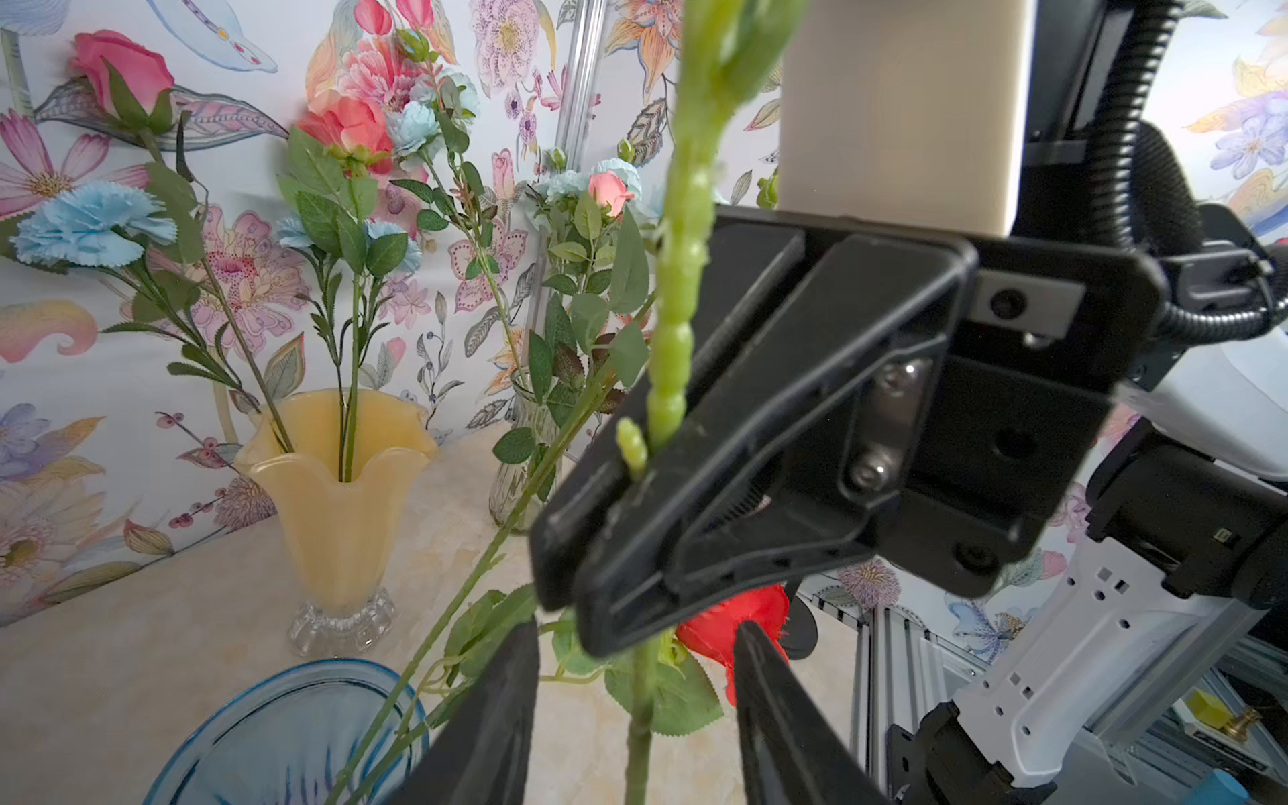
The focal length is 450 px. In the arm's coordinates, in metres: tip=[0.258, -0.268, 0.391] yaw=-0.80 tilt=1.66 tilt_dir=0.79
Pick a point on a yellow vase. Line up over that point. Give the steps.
Yellow vase: at (337, 518)
Where the gripper would land: (638, 647)
Offset right in the picture ≈ -0.196 m
Offset up in the picture ≈ 0.228 m
Picture right, in the arm's axes = (cos(yaw), sin(yaw)) = (cos(-0.80), sin(-0.80)) = (0.697, -0.717)
Picture up, in the arm's axes = (-sin(yaw), cos(yaw)) = (0.717, 0.697)
Move = offset right * picture right + offset up * picture up = -0.196 * (0.697, -0.717) + 0.228 * (0.717, 0.697) = (0.027, 0.299) m
Goal = tip + move = (0.258, -0.268) + (0.027, 0.299) = (0.285, 0.031) m
Length of the move = sqrt(0.027^2 + 0.299^2) = 0.300 m
Lined up to begin with (within 0.02 m)? 0.300 >= 0.02, so no
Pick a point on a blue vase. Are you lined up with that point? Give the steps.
Blue vase: at (270, 750)
Where the gripper would land: (638, 647)
Offset right in the picture ≈ -0.132 m
Offset up in the picture ≈ 0.070 m (measured parallel to the ground, though from here the point appears below the landing spot)
Picture right, in the arm's axes = (cos(yaw), sin(yaw)) = (cos(-0.80), sin(-0.80)) = (0.697, -0.717)
Picture up, in the arm's axes = (-sin(yaw), cos(yaw)) = (0.717, 0.697)
Move = offset right * picture right + offset up * picture up = -0.132 * (0.697, -0.717) + 0.070 * (0.717, 0.697) = (-0.042, 0.143) m
Goal = tip + move = (0.258, -0.268) + (-0.042, 0.143) = (0.216, -0.125) m
Length of the move = sqrt((-0.042)^2 + 0.143^2) = 0.149 m
Lined up (within 0.02 m)? 0.149 >= 0.02, so no
